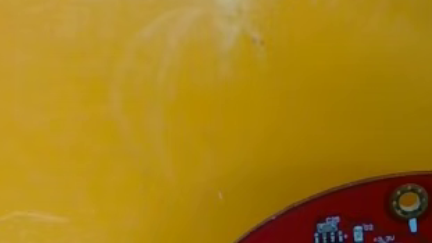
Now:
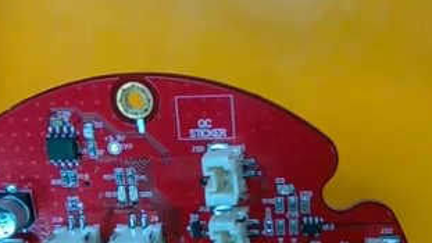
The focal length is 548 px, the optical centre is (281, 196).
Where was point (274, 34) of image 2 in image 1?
out of view
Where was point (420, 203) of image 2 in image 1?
out of view
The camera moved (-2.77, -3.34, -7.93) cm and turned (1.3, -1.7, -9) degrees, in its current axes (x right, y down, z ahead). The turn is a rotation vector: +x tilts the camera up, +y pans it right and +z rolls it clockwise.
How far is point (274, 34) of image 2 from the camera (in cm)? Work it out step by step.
Match in image 1: out of view, so can't triangulate
Depth by eye ≈ 16.3 cm
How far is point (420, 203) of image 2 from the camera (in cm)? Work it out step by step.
Match in image 1: out of view, so can't triangulate
Depth by eye ≈ 17.0 cm
